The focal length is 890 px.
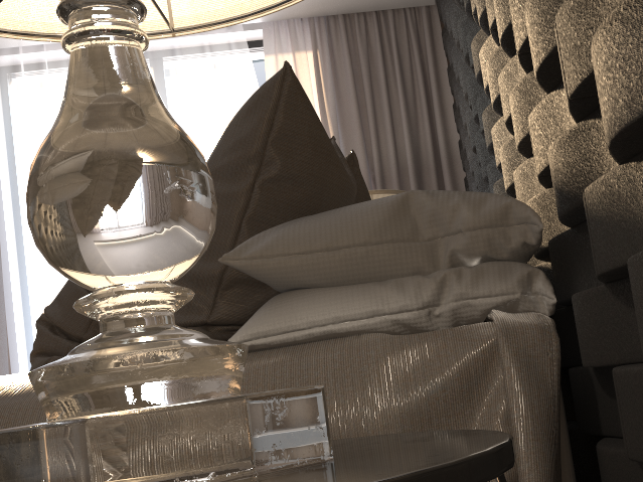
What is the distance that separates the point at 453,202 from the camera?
1.30 metres

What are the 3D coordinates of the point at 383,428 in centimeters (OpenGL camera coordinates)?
(8, -24, -111)

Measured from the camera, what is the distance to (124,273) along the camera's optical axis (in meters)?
0.58

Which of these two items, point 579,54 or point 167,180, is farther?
point 579,54

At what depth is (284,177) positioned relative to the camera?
63.6 inches

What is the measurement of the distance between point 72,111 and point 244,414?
228mm

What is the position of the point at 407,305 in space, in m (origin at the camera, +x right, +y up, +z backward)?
(0.12, -0.09, -1.23)

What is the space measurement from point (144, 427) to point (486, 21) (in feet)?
5.63

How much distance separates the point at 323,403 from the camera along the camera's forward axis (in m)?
0.59

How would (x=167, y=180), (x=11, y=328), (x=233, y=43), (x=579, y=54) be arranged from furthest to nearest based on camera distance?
(x=233, y=43) > (x=11, y=328) > (x=579, y=54) > (x=167, y=180)

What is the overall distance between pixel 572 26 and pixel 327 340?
555 mm

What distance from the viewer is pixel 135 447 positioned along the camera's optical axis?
0.49 metres

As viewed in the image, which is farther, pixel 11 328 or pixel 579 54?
pixel 11 328

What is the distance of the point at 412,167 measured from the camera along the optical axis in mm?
4663

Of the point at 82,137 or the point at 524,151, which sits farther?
the point at 524,151

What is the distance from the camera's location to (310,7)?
15.6 feet

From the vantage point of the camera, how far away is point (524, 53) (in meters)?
1.40

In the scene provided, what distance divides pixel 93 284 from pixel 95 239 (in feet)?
0.13

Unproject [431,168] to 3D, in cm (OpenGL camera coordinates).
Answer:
(59, 39, -471)

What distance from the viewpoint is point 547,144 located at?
129cm

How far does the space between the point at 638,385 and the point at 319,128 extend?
0.92 metres

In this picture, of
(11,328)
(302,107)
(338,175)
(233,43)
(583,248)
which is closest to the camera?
(583,248)

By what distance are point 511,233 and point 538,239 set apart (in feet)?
0.14
